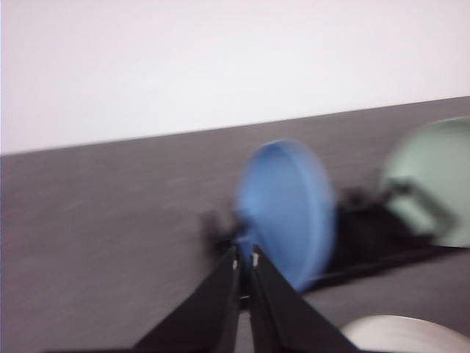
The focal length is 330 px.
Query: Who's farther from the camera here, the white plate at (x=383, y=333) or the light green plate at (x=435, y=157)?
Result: The light green plate is the farther one.
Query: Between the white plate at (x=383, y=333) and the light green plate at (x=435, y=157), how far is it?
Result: It's about 30 centimetres.
